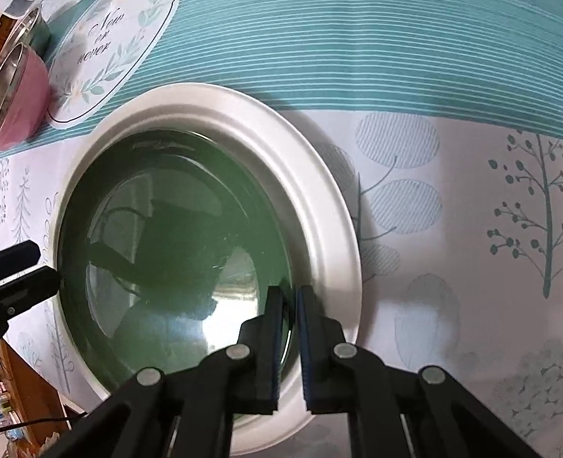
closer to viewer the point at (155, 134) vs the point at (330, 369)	The point at (330, 369).
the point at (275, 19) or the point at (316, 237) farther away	The point at (275, 19).
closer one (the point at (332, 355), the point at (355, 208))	The point at (332, 355).
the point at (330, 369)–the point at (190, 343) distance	10.2 cm.
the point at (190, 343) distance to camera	15.0 cm.
